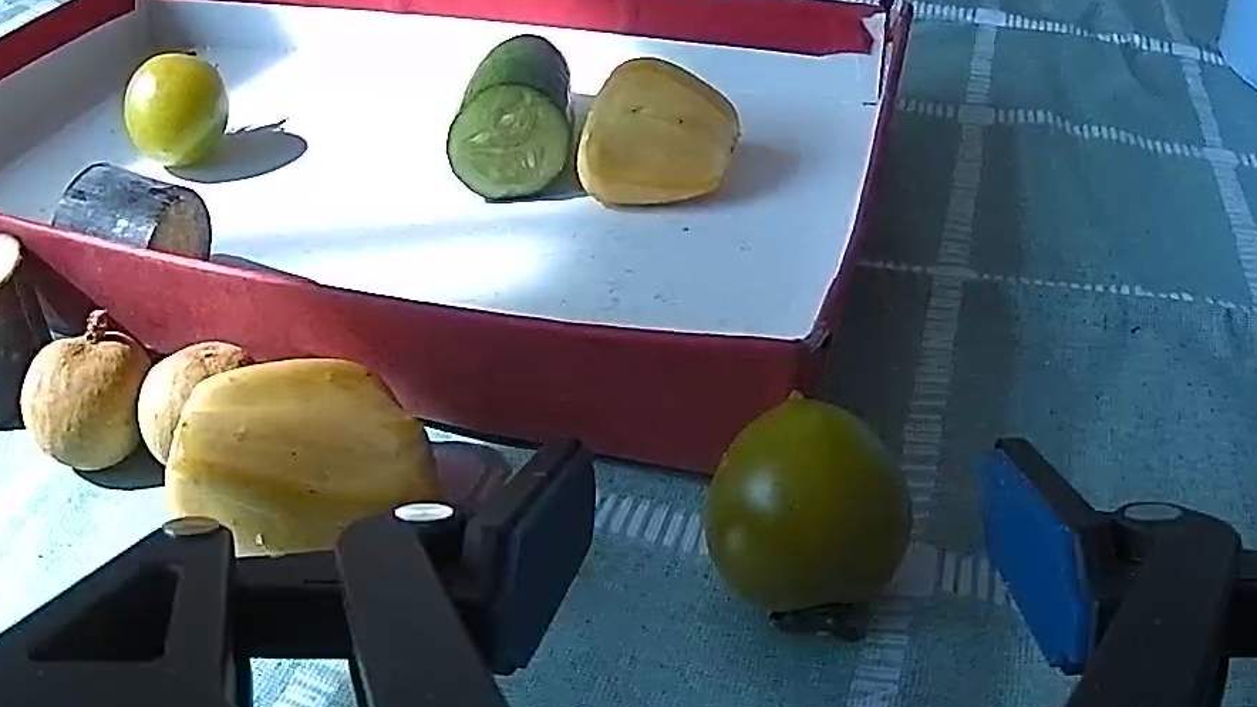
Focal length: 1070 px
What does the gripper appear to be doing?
It seems to be reaching for a round green fruit, perhaps to put it in the box with the other produce.

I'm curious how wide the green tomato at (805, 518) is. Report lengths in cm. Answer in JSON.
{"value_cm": 3.4}

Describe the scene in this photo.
A black gripper with blue pads is open around a round green fruit on a green cloth with white checked lines. Behind it is a shallow red box with a white inside, holding several pieces of produce, including a cut cucumber. More pieces, including two small round tan fruits, sit on the cloth at the left in bright light.

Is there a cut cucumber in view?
Yes, there is one.

